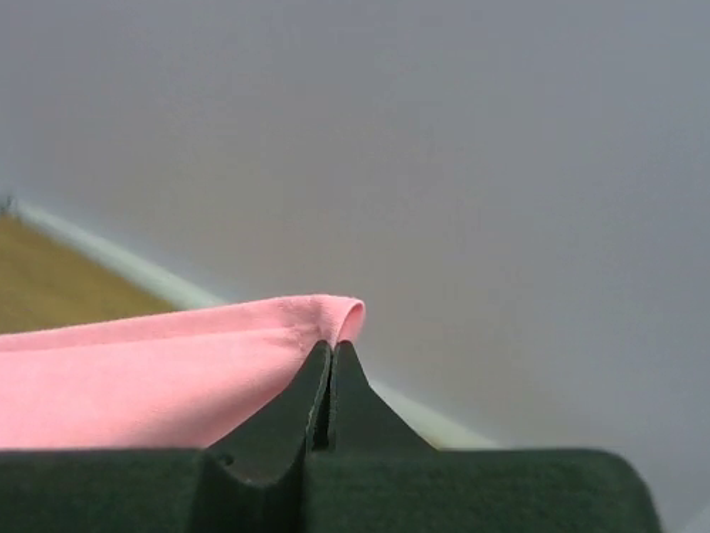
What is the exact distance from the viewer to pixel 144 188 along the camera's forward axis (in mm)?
826

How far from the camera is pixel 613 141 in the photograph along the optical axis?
1.695 feet

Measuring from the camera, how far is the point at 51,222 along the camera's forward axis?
3.124ft

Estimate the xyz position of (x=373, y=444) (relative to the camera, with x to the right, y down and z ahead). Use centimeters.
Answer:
(0.3, 2.6, 8.1)

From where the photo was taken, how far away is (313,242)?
741 millimetres

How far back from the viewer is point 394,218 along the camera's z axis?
666 mm

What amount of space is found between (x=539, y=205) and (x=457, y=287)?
149 mm

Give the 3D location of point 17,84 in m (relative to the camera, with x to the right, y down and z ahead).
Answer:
(-0.496, -0.268, 0.825)

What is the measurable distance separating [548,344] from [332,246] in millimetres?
293

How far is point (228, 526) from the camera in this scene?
1.69 inches

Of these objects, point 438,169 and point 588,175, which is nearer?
point 588,175

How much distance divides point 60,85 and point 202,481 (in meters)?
0.895

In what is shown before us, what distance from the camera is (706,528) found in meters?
0.667

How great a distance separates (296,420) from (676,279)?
572mm

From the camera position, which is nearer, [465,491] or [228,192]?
[465,491]

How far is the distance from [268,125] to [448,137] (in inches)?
8.76

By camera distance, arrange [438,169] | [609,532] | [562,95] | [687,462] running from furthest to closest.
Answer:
1. [687,462]
2. [438,169]
3. [562,95]
4. [609,532]

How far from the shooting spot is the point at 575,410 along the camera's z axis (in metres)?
0.700

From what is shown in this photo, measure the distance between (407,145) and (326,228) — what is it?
0.540 feet

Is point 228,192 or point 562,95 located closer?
point 562,95

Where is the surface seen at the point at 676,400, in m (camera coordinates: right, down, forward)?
(0.366, 0.152, 0.630)

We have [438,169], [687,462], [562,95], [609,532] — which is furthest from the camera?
[687,462]

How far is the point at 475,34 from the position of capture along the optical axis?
20.49 inches
